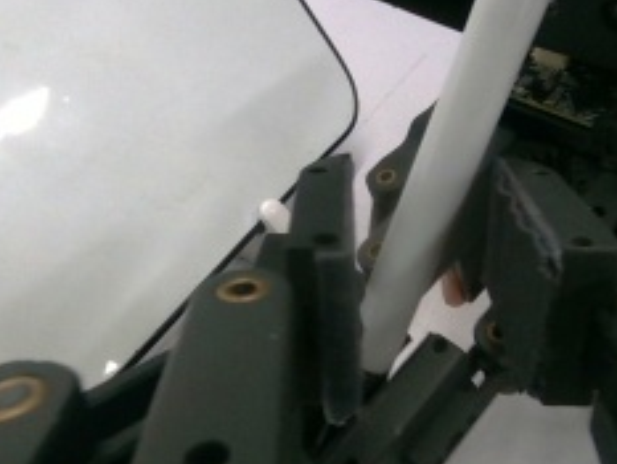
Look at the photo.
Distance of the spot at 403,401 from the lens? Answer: It's 0.109 m away.
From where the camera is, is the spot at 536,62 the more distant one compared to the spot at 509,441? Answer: No
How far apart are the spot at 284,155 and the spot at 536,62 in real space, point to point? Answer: That's roughly 0.157 m.
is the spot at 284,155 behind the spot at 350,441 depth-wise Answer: Yes
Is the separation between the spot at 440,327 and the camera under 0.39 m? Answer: Yes
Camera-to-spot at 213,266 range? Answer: Roughly 0.230 m from the viewpoint.
